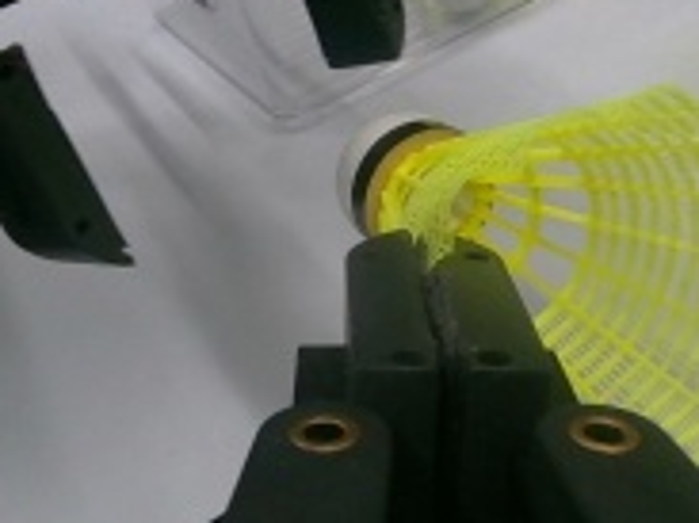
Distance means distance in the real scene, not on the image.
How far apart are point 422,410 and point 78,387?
6.40 inches

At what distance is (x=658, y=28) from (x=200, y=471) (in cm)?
21.8

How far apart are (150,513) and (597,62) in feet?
0.672

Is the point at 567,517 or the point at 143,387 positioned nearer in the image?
the point at 567,517

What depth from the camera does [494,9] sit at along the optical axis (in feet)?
1.069

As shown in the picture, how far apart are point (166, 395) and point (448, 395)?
5.68 inches

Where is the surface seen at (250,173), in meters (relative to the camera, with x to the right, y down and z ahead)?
(-0.033, -0.029, 0.281)

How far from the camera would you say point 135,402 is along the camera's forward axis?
0.692ft

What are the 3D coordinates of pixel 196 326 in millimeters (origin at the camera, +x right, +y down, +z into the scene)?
(-42, 18, 228)

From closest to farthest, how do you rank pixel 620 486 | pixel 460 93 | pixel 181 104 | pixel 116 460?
pixel 620 486
pixel 116 460
pixel 460 93
pixel 181 104

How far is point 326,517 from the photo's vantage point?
2.43 inches

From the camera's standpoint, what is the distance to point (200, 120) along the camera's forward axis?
31.5cm

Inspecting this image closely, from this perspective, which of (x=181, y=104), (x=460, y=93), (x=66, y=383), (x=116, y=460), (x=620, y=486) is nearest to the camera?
(x=620, y=486)

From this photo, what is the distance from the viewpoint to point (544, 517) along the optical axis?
2.72 inches

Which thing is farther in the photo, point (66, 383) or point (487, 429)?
point (66, 383)

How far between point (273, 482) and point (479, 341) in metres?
0.026

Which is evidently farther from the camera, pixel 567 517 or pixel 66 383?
pixel 66 383

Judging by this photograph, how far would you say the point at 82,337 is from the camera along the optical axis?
0.770 feet

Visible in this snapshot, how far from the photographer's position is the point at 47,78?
0.376 metres

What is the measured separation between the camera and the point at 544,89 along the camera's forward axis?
0.279m

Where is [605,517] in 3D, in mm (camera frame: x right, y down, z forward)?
(19, 19, 61)

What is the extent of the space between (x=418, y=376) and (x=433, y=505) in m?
0.014

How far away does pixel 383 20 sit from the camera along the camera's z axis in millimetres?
194
